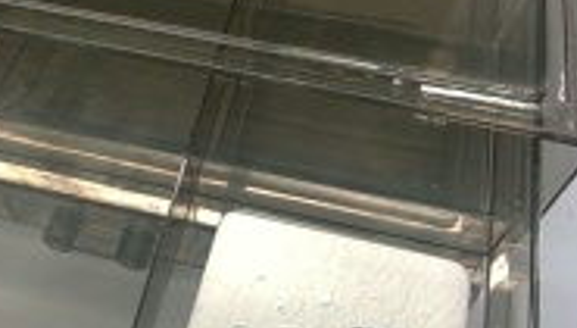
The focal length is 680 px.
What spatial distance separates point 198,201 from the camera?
0.165 metres

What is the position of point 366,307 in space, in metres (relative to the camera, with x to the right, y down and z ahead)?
(0.016, 0.031, 0.149)

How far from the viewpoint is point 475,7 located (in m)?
0.177

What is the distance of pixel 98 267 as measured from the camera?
230mm

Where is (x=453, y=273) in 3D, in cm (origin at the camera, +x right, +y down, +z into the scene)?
(3.5, 2.4, 15.5)

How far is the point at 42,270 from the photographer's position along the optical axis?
0.744 feet

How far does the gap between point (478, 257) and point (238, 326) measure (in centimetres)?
5.8

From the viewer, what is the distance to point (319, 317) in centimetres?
14.6

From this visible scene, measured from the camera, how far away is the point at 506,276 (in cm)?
15.3

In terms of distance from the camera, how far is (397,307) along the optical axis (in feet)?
0.490

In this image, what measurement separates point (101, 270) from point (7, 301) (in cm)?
3.3

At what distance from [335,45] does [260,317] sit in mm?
62

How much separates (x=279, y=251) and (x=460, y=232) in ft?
0.143

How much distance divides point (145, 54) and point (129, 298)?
105mm

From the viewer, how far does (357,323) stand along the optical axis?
14.7 centimetres

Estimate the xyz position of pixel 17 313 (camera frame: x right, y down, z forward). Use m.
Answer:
(-0.091, 0.050, 0.217)

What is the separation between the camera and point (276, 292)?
0.486ft
